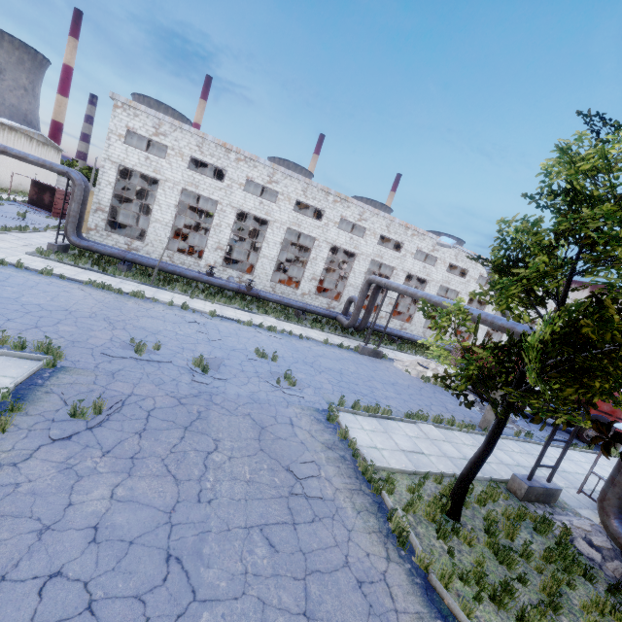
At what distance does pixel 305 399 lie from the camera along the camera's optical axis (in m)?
11.9

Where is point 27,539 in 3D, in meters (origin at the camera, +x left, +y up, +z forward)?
(4.10, -3.31, 4.50)

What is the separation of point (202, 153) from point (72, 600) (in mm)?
26677

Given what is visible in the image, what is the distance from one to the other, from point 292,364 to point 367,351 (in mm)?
8104

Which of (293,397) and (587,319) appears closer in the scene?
(587,319)

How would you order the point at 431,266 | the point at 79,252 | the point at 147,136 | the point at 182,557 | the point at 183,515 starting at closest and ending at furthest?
1. the point at 182,557
2. the point at 183,515
3. the point at 79,252
4. the point at 147,136
5. the point at 431,266

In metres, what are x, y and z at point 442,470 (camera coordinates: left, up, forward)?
(-4.33, -5.26, 10.23)

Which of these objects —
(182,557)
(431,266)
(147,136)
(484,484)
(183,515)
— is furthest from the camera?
(431,266)

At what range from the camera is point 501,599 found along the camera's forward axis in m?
6.00

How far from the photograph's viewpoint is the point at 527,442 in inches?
614

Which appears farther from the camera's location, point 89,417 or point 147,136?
point 147,136

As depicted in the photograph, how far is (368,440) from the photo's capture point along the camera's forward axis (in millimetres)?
10500

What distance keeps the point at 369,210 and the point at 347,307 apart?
31.5 feet

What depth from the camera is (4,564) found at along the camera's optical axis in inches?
163

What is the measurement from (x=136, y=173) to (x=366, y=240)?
78.6 feet

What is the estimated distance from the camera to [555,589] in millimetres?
6941

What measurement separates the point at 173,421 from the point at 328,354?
38.2 feet

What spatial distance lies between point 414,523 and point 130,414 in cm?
744

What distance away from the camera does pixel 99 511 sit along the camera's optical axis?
5230 mm

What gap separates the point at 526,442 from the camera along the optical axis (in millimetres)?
15539

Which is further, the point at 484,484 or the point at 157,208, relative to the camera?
the point at 157,208

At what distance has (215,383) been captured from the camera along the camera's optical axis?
35.2 feet

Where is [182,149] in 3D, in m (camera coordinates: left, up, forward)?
(9.96, 12.52, 24.06)
